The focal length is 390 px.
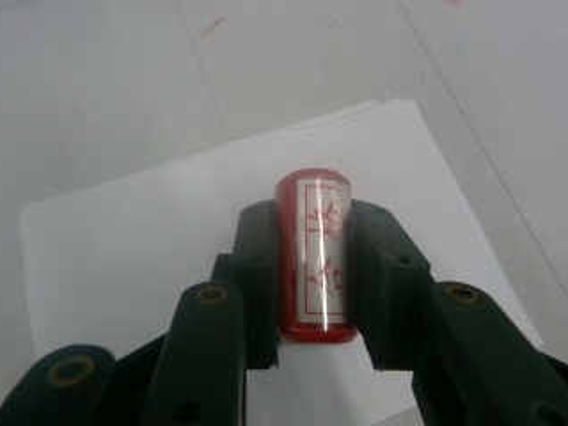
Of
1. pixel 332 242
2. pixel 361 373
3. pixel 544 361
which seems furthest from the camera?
pixel 361 373

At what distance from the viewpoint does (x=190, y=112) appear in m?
0.149

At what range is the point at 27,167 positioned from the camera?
0.140 m

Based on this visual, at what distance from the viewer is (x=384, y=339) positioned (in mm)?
76

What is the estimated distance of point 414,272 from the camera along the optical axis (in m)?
0.073

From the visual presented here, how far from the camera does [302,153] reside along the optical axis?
0.145 m

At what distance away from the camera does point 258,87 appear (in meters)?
0.155

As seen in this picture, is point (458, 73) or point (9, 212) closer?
point (9, 212)

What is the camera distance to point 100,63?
15.4 centimetres

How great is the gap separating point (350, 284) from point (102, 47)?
14.1 centimetres

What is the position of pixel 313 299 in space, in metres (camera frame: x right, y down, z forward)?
(0.007, 0.020, 0.088)

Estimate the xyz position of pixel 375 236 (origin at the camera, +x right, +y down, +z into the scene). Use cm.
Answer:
(2.0, 0.5, 8.4)

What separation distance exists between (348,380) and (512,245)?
76mm

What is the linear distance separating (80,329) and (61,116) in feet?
0.266

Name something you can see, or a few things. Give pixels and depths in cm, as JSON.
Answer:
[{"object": "red stamp", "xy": [311, 258], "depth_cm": 9.1}]

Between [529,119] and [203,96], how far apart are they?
131 millimetres

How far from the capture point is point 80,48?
0.513 ft

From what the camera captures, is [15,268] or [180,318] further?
[15,268]
